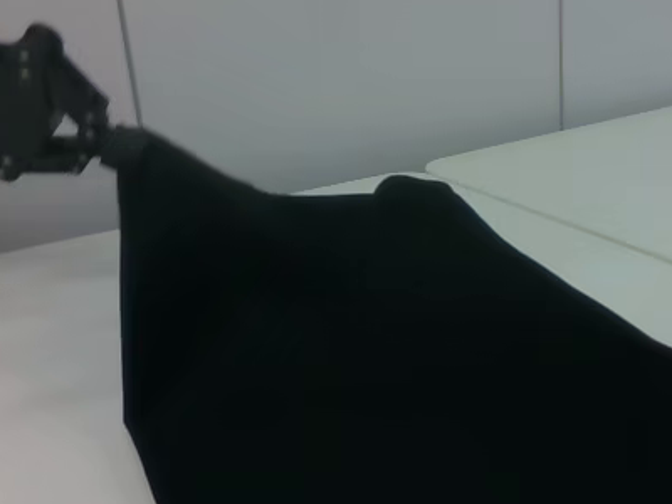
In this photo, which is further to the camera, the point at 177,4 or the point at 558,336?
the point at 177,4

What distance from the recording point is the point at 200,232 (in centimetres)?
58.2

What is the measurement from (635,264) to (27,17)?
462mm

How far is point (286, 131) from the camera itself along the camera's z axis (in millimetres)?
857

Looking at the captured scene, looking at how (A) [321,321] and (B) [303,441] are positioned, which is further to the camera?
(A) [321,321]

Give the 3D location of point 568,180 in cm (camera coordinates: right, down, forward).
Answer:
(18.3, -5.6, 79.0)

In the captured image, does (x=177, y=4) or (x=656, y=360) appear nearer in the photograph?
(x=656, y=360)

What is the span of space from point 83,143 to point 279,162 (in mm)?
293

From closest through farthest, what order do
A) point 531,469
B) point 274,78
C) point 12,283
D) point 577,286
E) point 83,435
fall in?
point 531,469 → point 83,435 → point 577,286 → point 12,283 → point 274,78

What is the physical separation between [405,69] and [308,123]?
100 millimetres

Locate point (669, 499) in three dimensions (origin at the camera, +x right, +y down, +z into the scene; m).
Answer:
(0.124, 0.092, 0.373)

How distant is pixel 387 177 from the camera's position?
86.3 cm

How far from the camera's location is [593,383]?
45.5cm

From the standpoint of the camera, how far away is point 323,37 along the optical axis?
0.844 meters

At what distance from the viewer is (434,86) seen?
2.947 feet

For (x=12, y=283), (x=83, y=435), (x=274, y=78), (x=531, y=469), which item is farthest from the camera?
(x=274, y=78)

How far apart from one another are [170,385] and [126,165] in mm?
154

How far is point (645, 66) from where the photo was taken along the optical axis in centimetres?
98.5

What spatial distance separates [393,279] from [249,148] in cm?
29.8

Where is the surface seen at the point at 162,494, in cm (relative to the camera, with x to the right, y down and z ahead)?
(-6.9, 9.7, 41.9)

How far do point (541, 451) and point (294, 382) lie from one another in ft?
0.424

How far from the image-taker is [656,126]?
3.072ft

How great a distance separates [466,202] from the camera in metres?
0.751
